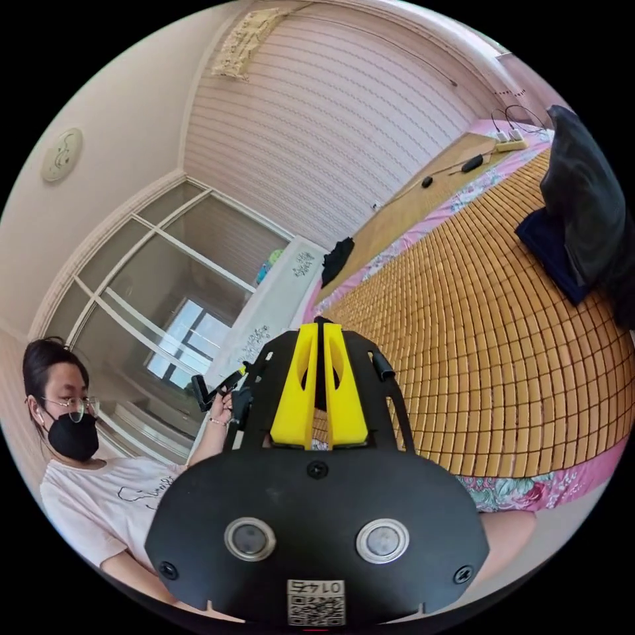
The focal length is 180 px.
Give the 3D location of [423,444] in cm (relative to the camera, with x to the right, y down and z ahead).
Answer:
(20.9, 23.7, 27.8)

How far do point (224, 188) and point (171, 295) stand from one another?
4.636ft

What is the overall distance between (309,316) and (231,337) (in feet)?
2.214

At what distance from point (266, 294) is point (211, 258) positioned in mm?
756

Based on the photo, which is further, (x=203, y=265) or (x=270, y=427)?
(x=203, y=265)

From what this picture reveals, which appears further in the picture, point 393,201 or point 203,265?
point 203,265

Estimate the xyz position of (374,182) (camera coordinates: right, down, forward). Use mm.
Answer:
(534, -1277, 1357)

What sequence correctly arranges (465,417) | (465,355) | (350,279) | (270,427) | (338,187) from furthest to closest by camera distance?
1. (338,187)
2. (350,279)
3. (465,355)
4. (465,417)
5. (270,427)

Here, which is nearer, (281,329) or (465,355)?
(465,355)

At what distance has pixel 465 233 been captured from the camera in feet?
1.438

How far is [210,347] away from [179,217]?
1.548 m

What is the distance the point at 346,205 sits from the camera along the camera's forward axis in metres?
1.626

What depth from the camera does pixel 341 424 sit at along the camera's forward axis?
2.39 inches

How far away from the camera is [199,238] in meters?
1.648

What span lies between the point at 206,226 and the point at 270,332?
1.447 metres

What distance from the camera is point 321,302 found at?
1507 millimetres

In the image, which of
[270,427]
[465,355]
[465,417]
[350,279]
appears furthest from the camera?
[350,279]

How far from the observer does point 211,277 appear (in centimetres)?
163.9

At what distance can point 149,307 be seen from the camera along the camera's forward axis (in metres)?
1.291

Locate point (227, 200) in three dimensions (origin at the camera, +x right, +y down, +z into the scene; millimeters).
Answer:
(-1082, -1480, 1822)

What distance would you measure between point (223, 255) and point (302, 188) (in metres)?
1.095

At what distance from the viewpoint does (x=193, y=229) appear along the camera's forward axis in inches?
64.29

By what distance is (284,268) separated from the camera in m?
1.816
